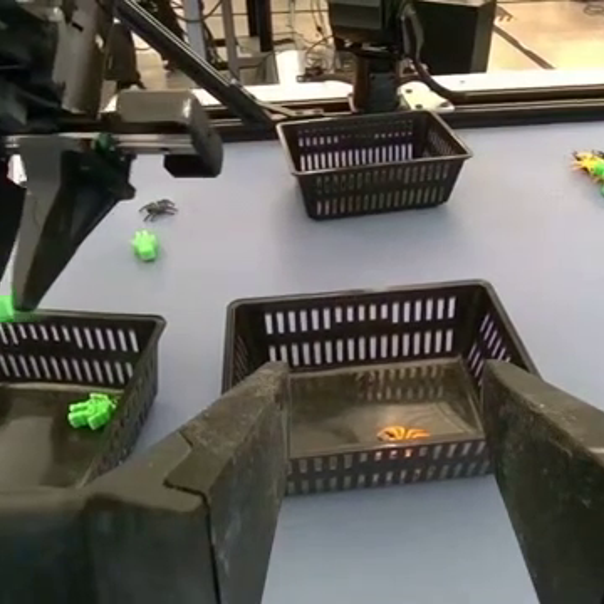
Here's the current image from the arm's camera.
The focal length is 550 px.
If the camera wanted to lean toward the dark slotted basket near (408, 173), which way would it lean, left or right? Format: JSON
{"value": "right"}
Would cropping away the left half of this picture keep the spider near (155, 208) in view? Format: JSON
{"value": "no"}
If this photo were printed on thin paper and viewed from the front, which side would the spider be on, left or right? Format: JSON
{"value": "left"}
